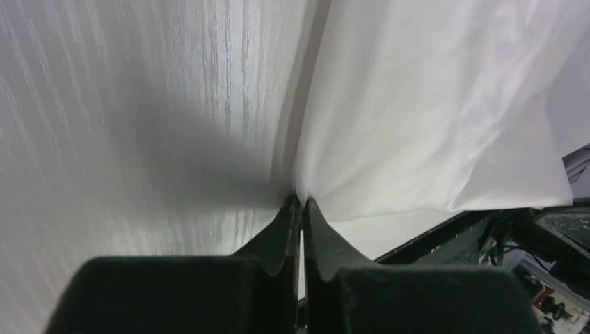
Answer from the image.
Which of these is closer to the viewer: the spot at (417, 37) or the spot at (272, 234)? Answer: The spot at (272, 234)
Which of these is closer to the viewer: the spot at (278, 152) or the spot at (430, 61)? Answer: The spot at (278, 152)
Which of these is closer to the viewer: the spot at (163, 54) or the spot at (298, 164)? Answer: The spot at (163, 54)
